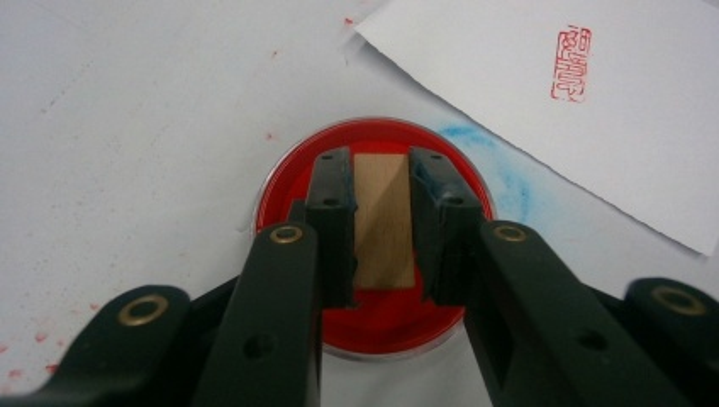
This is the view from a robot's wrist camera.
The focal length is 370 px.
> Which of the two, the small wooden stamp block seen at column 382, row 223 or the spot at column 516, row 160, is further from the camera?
The spot at column 516, row 160.
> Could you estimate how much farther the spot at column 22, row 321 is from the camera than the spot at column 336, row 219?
About 4.4 cm.
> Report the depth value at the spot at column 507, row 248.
About 7.3 cm.
